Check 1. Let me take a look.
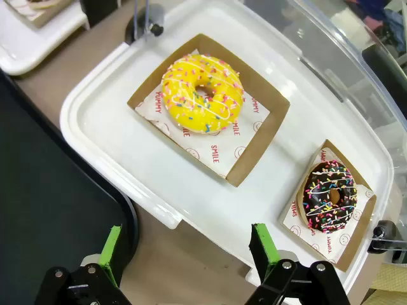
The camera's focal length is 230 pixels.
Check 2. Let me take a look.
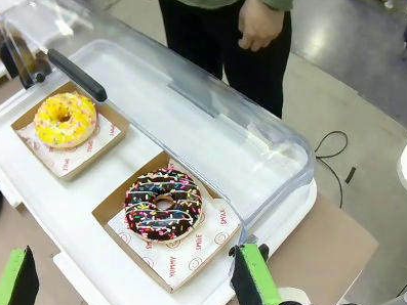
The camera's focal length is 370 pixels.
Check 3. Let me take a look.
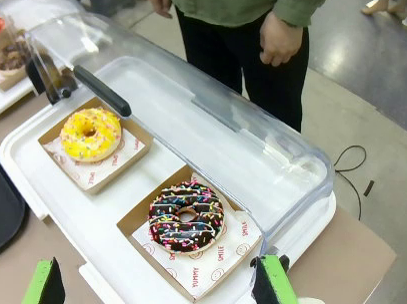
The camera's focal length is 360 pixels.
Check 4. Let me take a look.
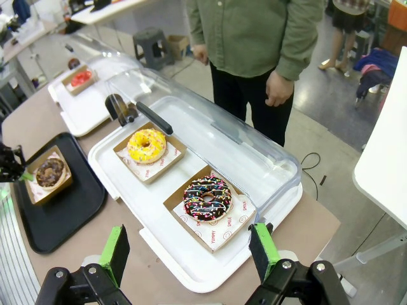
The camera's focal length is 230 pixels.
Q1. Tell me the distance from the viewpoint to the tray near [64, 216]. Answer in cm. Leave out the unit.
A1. 47.2

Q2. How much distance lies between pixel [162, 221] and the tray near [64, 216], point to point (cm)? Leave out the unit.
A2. 25.7

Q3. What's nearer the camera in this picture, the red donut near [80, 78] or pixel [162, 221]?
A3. pixel [162, 221]

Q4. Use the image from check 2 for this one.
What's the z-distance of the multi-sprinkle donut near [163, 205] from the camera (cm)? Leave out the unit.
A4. 41.7

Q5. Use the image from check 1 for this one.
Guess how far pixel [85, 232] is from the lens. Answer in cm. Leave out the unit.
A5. 21.4

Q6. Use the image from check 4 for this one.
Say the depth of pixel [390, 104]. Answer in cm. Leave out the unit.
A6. 53.6

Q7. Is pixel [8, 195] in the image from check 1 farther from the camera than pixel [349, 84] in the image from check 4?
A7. No.

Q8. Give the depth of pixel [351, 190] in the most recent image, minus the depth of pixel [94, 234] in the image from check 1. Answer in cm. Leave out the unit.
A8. 106.8

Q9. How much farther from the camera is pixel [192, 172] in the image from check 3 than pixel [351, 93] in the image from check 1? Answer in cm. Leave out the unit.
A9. 19.6

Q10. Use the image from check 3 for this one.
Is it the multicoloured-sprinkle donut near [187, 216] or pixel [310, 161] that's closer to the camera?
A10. pixel [310, 161]

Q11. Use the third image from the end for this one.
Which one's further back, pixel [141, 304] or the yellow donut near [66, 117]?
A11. yellow donut near [66, 117]

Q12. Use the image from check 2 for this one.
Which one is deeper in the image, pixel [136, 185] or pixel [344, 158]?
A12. pixel [344, 158]

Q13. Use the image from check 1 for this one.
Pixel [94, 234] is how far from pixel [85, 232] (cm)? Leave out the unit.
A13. 1.0

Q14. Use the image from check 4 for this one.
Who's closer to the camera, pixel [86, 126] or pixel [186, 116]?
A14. pixel [186, 116]

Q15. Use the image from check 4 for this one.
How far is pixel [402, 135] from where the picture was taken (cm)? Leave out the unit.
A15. 47.1

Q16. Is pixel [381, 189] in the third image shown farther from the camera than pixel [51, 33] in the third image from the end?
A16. Yes.

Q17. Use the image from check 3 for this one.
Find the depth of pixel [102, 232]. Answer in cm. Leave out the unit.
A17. 45.1

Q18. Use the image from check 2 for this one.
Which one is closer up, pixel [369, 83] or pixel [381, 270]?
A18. pixel [381, 270]

